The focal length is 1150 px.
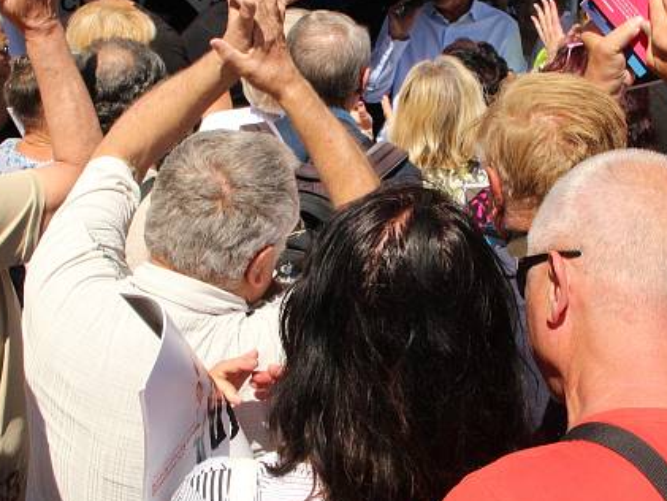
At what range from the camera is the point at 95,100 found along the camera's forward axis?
3.52 m

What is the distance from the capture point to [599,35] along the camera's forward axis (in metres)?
2.65

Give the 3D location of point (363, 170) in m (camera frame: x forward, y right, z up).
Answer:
(2.36, 0.06, 0.16)

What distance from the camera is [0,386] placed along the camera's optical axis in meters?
2.52

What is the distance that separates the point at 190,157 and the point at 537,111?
2.27ft

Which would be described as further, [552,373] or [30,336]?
[30,336]

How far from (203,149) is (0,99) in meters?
2.69

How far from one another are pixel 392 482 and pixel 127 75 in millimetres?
2309

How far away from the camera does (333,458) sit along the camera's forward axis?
4.90 feet

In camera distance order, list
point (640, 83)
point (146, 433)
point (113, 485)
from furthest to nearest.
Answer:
1. point (640, 83)
2. point (113, 485)
3. point (146, 433)

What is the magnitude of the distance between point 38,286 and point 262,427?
19.3 inches

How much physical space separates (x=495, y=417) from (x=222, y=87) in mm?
1185

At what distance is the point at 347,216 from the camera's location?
1604mm

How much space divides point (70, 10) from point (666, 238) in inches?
186

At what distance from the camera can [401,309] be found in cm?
151

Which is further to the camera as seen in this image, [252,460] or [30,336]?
[30,336]

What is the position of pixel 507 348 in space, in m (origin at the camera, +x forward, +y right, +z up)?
(1.58, 0.24, -0.13)

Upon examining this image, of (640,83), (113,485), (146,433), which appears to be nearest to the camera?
(146,433)

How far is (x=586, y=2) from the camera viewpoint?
258 centimetres

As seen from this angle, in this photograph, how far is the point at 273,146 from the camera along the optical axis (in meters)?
2.23

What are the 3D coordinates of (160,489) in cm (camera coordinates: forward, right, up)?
(156, -23, -32)

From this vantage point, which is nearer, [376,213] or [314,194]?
[376,213]

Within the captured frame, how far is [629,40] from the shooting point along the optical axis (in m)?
2.55
